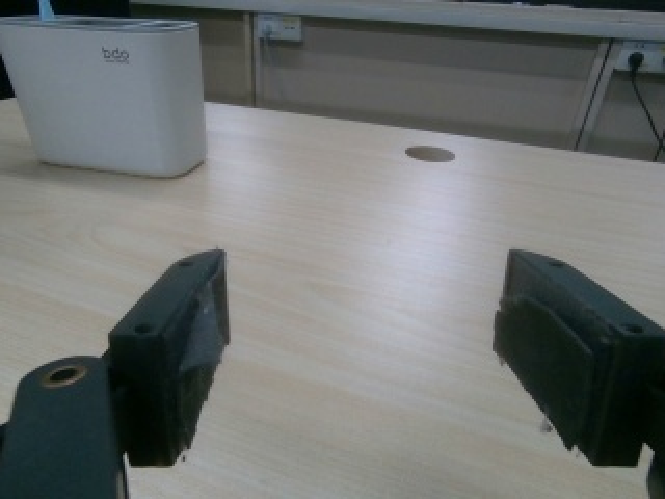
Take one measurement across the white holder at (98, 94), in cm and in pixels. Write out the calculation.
True span ≈ 15.0 cm
Opposite edges: (8, 77), (202, 101)
Span in pixels = √((202 - 8)² + (101 - 77)²) = 195 px
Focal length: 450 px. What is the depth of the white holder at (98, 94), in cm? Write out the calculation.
Depth = focal length · true span / span in pixels = 450 · 15.0 / 195 = 34.6 cm
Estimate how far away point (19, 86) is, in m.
0.35
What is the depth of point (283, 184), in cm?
37.5
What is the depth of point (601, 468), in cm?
16.4
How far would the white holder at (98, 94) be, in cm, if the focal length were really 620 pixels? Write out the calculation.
Depth = focal length · true span / span in pixels = 620 · 15.0 / 195 = 47.7 cm
